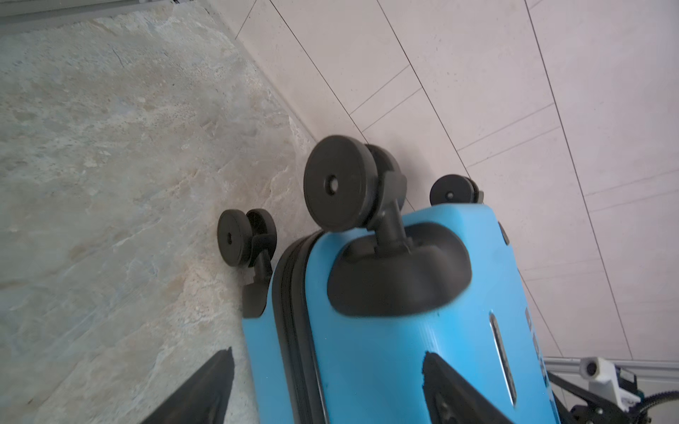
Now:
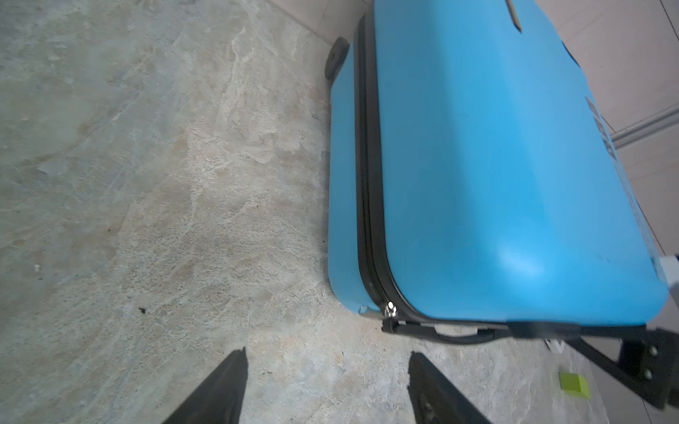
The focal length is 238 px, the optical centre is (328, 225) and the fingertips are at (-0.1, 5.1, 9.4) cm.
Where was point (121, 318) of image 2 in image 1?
out of view
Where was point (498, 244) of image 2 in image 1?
out of view
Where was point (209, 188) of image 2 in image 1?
[183, 347]
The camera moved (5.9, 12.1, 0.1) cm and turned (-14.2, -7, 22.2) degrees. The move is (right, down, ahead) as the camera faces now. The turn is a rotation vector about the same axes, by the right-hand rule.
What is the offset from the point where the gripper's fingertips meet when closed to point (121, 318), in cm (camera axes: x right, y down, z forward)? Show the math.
Match in image 1: out of view, so can't triangulate
Depth by eye ≈ 18.5 cm
Right of the camera ≈ -16.1 cm
Down from the camera ≈ 6.7 cm
From the fingertips = (right, down, depth) - fingertips = (-16.1, 6.7, 18.5) - (-0.1, 5.1, 9.4) = (-16.0, 1.6, 9.1) cm
Between the fingers? no
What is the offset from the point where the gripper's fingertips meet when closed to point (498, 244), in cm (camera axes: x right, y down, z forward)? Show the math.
Match in image 1: out of view, so can't triangulate
Depth by eye ≈ 10.9 cm
Right of the camera = (x - centre x) × depth / focal length = (498 - 328) × 10.9 / 238 = 7.8 cm
Down from the camera = (y - centre y) × depth / focal length = (244 - 225) × 10.9 / 238 = 0.9 cm
From the fingertips = (right, down, depth) - fingertips = (7.8, 0.9, 10.9) - (-0.1, 5.1, 9.4) = (7.9, -4.2, 1.5) cm
Between the fingers? no
